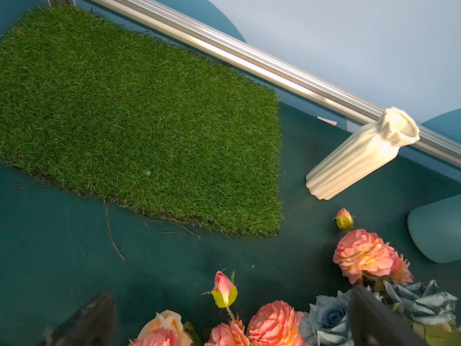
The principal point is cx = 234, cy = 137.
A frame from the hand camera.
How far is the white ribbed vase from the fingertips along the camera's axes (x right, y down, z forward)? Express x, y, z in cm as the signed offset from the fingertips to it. 17.8, -6.2, 20.6
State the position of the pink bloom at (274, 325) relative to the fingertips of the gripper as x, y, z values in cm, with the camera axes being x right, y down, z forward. 4.7, 11.9, 16.0
